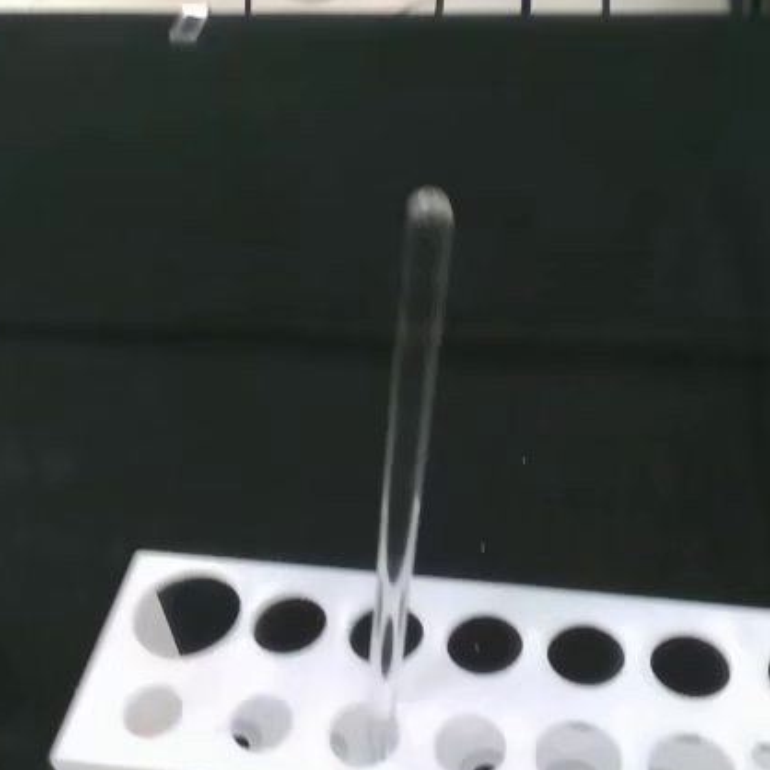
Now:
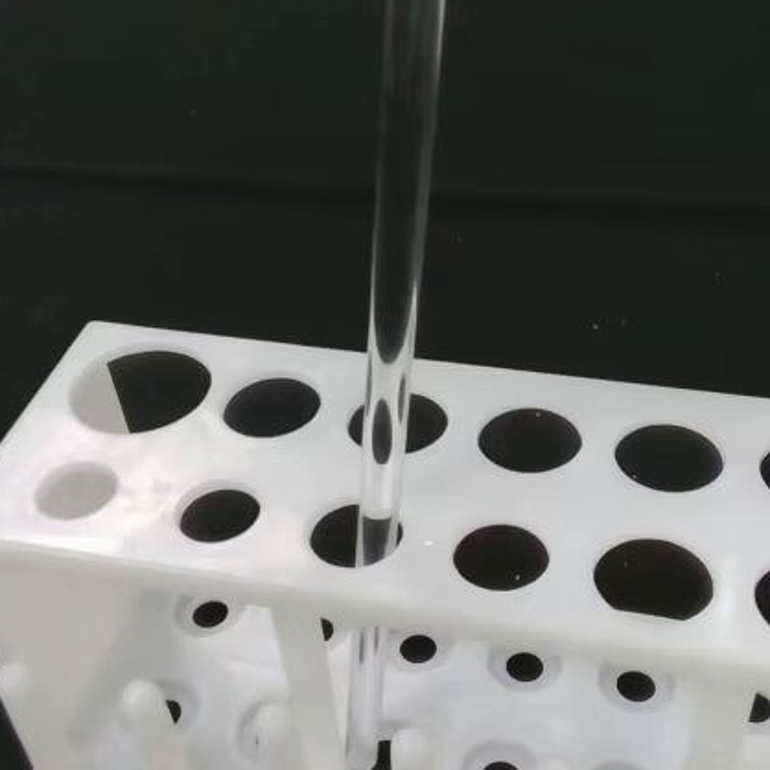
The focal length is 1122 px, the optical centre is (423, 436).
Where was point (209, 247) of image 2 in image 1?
[192, 396]
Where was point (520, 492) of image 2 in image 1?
[480, 692]
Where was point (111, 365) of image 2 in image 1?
[160, 593]
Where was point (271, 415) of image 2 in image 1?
[287, 624]
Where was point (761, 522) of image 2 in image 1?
[650, 709]
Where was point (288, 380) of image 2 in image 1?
[300, 600]
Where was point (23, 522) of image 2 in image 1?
[117, 741]
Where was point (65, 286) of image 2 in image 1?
[72, 441]
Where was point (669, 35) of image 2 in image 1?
[572, 159]
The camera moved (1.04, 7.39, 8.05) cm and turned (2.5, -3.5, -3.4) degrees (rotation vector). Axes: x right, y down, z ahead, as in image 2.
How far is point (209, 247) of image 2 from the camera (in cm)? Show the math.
In image 1: (192, 396)
Lens distortion: small
Corrected for the turn = (192, 396) rotated by (-2.5, 3.5, 3.4) degrees = (264, 434)
Parallax in y = 434 - 247 = 187 px
Pixels from centre = 434 - 436 = -2 px
Depth = (focal length * move down - pixels from centre * move ahead) / parallax = (1122 * 7.39 - (-2) * 8.05) / 187 = (8291.58 - (-16.1)) / 187 = 8307.68 / 187 = 44.4 cm
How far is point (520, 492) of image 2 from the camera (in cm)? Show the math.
In image 1: (480, 692)
Lens distortion: small
Corrected for the turn = (480, 692) rotated by (-2.5, 3.5, 3.4) degrees = (533, 750)
Parallax in y = 750 - 492 = 258 px
Pixels from centre = 750 - 436 = 314 px
Depth = (focal length * move down - pixels from centre * move ahead) / parallax = (1122 * 7.39 - 314 * 8.05) / 258 = (8291.58 - 2527.7) / 258 = 5763.88 / 258 = 22.3 cm
